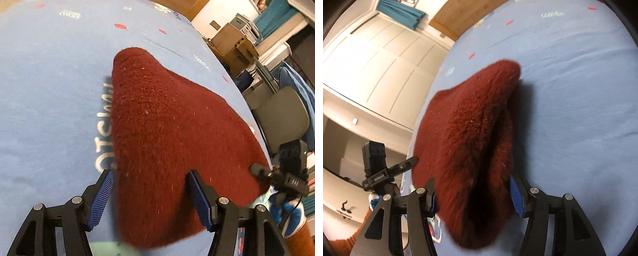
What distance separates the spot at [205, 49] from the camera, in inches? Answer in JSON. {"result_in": 35.2}
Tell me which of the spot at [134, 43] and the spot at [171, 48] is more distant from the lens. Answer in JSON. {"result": "spot at [171, 48]"}
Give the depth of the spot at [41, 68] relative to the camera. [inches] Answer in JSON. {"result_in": 7.9}
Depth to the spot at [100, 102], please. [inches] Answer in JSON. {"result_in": 9.6}
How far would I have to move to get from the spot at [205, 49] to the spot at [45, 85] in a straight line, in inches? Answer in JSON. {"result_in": 40.6}
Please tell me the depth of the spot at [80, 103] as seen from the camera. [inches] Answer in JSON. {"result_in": 8.7}
